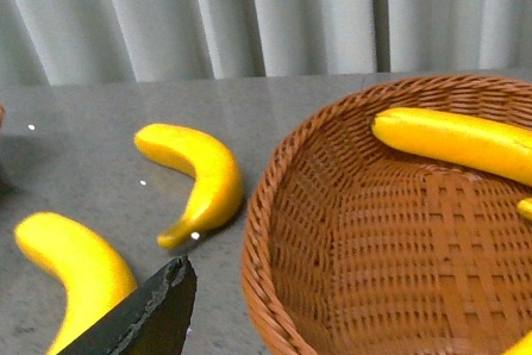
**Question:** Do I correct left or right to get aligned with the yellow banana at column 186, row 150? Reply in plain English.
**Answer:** Left!

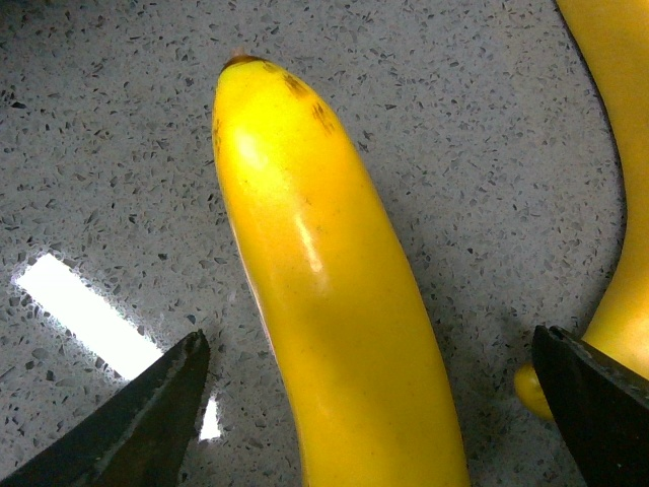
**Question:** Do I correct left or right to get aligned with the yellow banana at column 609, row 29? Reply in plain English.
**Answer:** Right!

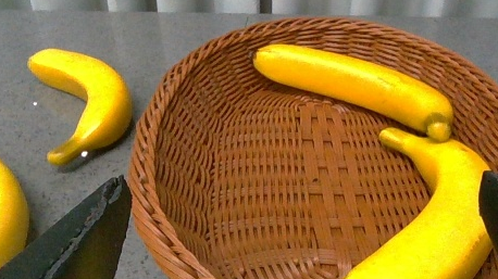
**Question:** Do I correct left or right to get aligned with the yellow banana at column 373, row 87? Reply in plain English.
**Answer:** Right!

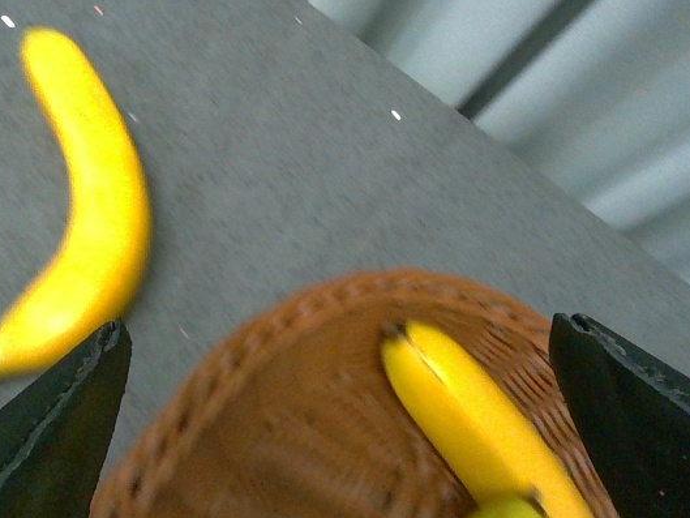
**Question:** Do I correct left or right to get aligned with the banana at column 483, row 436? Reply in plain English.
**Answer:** Right!

